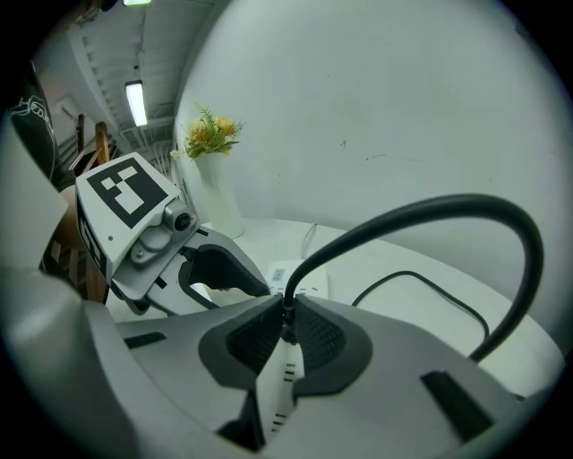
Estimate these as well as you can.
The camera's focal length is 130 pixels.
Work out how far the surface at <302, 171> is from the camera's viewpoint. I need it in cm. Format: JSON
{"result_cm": 39.1}
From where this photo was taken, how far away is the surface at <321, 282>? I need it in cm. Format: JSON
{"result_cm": 15.8}
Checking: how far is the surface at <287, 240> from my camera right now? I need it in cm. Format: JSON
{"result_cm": 34.3}
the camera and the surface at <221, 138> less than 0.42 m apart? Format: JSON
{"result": true}
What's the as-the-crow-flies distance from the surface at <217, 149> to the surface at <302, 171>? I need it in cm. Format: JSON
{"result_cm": 24.4}
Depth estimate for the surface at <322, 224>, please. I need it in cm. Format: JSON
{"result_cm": 41.0}
